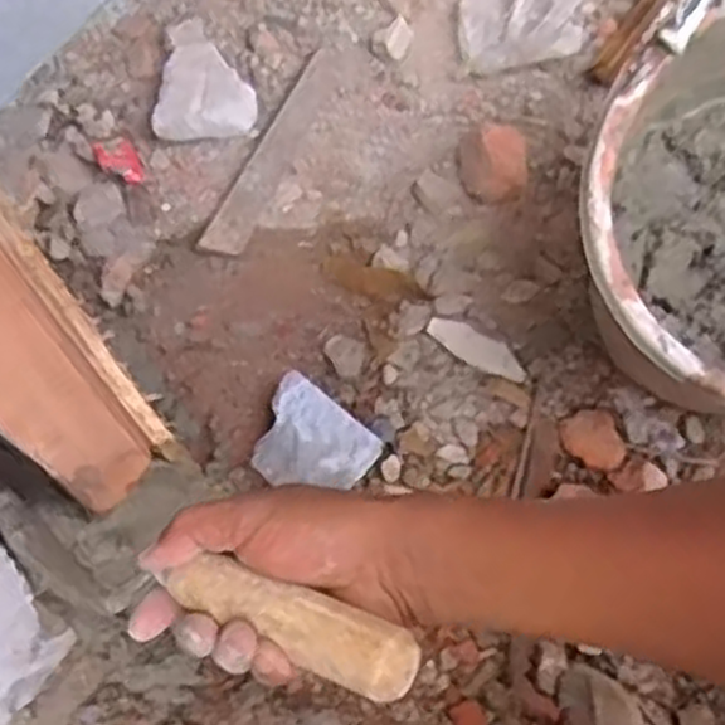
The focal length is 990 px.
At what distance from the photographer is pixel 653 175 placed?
657mm

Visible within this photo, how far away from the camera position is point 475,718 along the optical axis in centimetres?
65.6

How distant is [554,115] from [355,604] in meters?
0.51

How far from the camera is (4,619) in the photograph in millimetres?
573

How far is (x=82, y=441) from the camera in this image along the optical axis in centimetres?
51.6

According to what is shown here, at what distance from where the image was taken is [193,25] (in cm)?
88.8

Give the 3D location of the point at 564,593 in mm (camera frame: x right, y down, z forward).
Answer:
(83, 95, 399)

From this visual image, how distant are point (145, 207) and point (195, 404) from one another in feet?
0.57

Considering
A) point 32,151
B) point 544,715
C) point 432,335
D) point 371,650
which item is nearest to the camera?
point 371,650

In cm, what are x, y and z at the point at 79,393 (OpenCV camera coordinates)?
(-13.9, 1.6, 49.3)

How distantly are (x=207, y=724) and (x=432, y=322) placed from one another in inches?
13.00

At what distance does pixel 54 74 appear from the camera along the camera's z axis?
88.3cm

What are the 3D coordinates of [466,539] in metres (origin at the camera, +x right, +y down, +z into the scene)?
(0.044, 0.075, 0.417)

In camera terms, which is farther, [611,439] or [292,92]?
[292,92]

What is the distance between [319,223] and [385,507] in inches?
16.89

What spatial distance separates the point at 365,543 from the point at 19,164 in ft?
1.83

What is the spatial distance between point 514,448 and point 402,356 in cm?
11.3

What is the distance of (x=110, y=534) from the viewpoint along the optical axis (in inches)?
24.00

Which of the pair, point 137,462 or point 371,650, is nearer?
point 371,650

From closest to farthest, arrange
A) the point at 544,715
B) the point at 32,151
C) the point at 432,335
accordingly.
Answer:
the point at 544,715
the point at 432,335
the point at 32,151

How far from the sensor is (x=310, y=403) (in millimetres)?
721

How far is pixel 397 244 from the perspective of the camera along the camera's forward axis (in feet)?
2.59

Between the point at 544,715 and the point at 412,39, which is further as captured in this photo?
the point at 412,39
